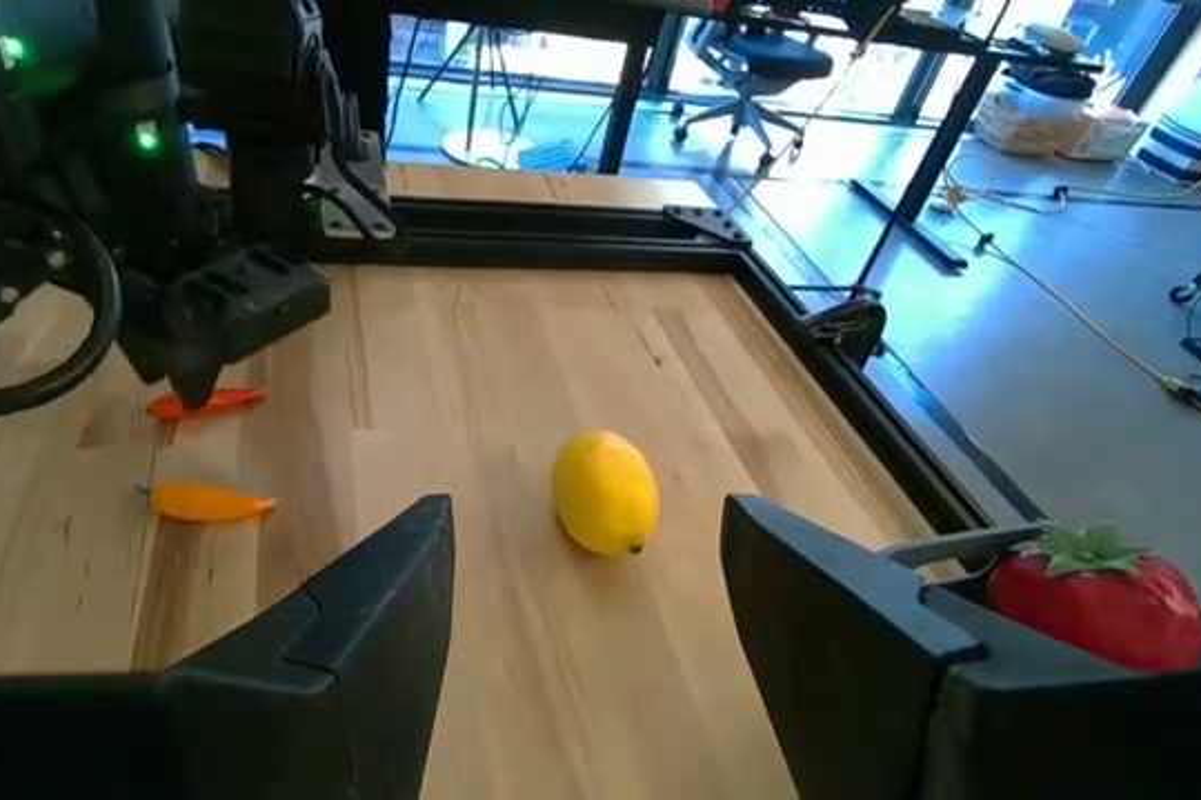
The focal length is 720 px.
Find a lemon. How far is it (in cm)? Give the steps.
Pixel: (601, 476)
Endpoints: (606, 432), (606, 554)
Size in pixels = 554 − 432 = 122 px
Real size ≈ 5.9 cm
Distance = focal length × real size ÷ size in pixels = 720 × 5.9 ÷ 122 = 34.8 cm
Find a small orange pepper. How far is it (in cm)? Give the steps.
Pixel: (187, 501)
Endpoints: (152, 502), (274, 502)
Size in pixels = 274 − 152 = 122 px
Real size ≈ 5.3 cm
Distance = focal length × real size ÷ size in pixels = 720 × 5.3 ÷ 122 = 31.3 cm
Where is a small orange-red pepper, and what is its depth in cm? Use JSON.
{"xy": [225, 401], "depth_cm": 38.5}
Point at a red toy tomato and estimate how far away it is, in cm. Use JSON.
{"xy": [1082, 587], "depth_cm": 26.3}
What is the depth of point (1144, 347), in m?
2.632
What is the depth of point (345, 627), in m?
0.065
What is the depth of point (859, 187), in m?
3.424
